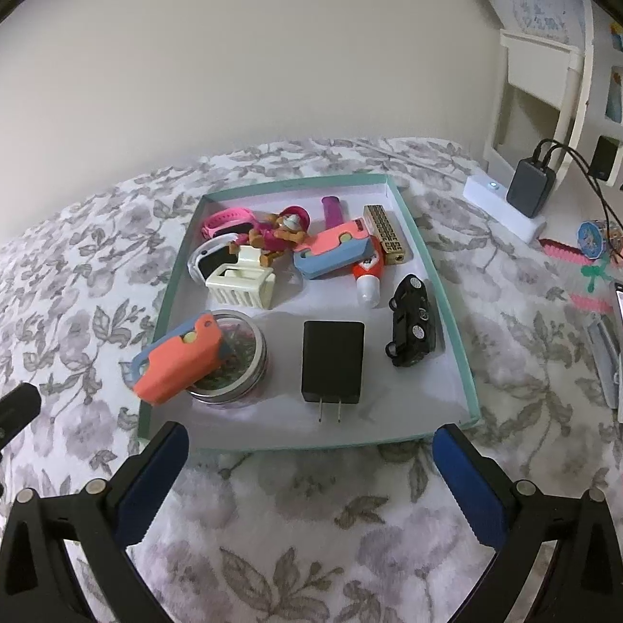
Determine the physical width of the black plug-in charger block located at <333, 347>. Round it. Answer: 4 cm or so.
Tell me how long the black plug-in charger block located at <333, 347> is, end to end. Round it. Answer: Estimated 6 cm.
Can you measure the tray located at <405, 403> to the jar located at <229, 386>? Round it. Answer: That's roughly 12 cm.
